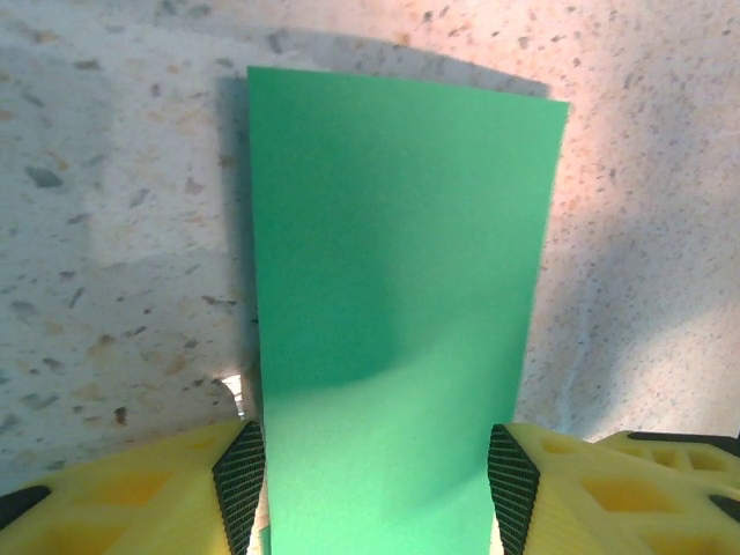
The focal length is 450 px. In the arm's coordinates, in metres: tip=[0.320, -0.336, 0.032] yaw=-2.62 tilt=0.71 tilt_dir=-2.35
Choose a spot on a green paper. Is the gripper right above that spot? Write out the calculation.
Green paper: at (401, 191)
Where the gripper would land: (329, 405)
Offset right in the picture ~ 0.020 m
Offset up in the picture ~ 0.049 m
Picture right, in the arm's axes = (cos(yaw), sin(yaw)) = (cos(-2.62), sin(-2.62)) = (-0.867, -0.498)
Picture up, in the arm's axes = (-sin(yaw), cos(yaw)) = (0.498, -0.867)
Move = offset right * picture right + offset up * picture up = 0.020 * (-0.867, -0.498) + 0.049 * (0.498, -0.867) = (0.007, -0.052) m
Goal = tip + move = (0.320, -0.336) + (0.007, -0.052) = (0.327, -0.388) m
Length of the move = sqrt(0.007**2 + (-0.052)**2) = 0.052 m
Lined up (within 0.02 m)? 0.052 >= 0.02, so no
